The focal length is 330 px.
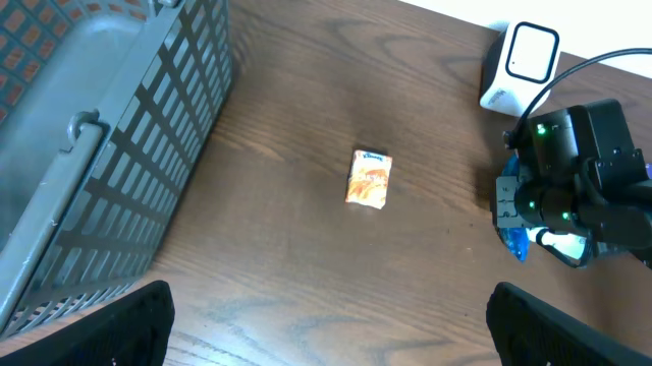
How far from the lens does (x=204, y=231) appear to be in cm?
43.8

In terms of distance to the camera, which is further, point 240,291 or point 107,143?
point 240,291

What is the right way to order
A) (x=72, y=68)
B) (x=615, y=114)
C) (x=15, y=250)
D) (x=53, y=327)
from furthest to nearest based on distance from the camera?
(x=72, y=68) > (x=53, y=327) > (x=615, y=114) > (x=15, y=250)

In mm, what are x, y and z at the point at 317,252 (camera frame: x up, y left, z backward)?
(-94, 15, -448)

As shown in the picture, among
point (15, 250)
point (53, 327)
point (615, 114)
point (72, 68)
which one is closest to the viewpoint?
point (15, 250)

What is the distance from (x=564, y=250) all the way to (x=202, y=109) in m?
0.459

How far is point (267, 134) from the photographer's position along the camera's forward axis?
1.587ft

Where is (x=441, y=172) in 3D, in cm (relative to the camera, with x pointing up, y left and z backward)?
(1.7, -17.1, -49.9)

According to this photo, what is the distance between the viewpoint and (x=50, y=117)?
43.1cm

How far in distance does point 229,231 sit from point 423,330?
289 millimetres

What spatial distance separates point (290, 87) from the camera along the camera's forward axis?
1.664ft

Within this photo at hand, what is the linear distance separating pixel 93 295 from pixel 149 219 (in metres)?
0.084

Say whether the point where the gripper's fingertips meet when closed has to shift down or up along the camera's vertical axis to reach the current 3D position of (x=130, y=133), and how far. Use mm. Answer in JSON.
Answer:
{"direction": "up", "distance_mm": 69}

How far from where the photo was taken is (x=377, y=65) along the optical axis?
0.536m

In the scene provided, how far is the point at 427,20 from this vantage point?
571 millimetres

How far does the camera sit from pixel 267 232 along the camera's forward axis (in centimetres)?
44.7

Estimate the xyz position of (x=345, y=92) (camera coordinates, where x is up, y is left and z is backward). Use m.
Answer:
(0.143, -0.027, -0.516)

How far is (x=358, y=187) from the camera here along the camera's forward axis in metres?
0.448

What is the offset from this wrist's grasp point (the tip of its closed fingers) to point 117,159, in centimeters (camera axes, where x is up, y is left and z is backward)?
(5.1, 14.7, -13.5)

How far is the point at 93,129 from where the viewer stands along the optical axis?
192 mm

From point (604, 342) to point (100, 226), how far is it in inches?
11.16

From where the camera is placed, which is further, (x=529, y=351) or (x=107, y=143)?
(x=107, y=143)

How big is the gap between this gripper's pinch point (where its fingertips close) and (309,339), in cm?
36.3

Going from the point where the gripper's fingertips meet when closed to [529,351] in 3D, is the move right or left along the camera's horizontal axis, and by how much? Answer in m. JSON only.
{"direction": "right", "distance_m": 0.050}

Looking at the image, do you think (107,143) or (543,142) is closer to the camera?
(107,143)

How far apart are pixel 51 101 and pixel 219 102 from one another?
0.750 feet

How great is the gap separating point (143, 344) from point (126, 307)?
0.014 metres
